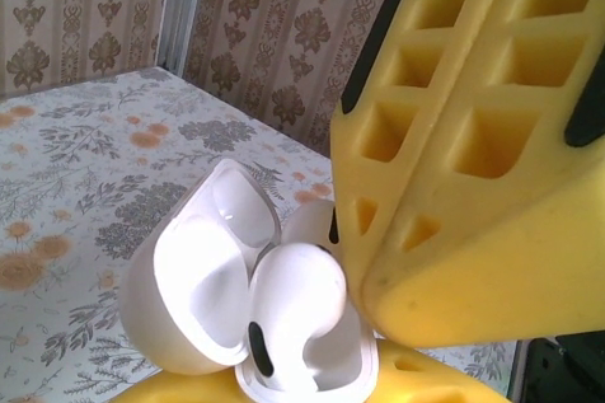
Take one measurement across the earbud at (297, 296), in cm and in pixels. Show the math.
Actual span ≈ 2.2 cm
Endpoints: (292, 391), (301, 243)
Span in pixels = √((301 − 292)² + (391 − 243)²) = 148 px
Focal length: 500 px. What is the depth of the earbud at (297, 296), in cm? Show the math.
Depth = focal length × actual span ÷ span in pixels = 500 × 2.2 ÷ 148 = 7.4 cm
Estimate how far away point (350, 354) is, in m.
0.073
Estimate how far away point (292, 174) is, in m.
0.724
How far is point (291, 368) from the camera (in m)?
0.070
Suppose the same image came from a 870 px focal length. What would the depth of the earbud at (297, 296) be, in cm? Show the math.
Depth = focal length × actual span ÷ span in pixels = 870 × 2.2 ÷ 148 = 12.9 cm
